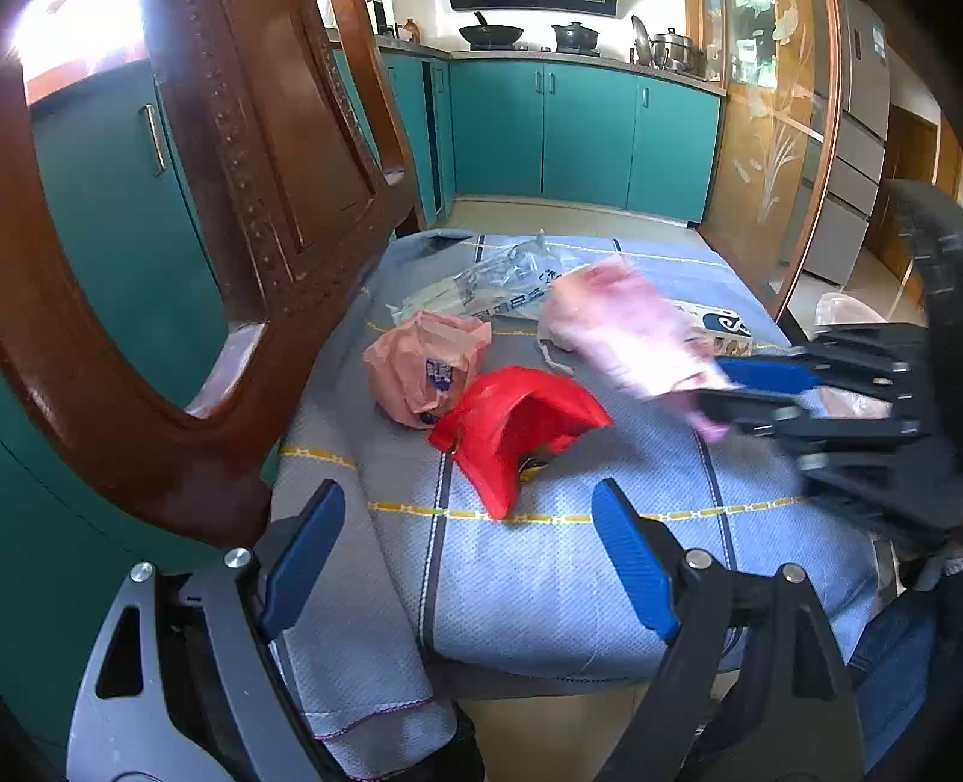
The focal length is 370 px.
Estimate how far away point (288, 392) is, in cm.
16.4
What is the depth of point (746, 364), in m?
0.141
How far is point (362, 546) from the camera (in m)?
0.161
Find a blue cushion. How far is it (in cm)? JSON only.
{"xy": [543, 577], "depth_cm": 16.0}
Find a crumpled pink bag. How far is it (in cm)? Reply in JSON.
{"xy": [422, 361], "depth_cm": 20.6}
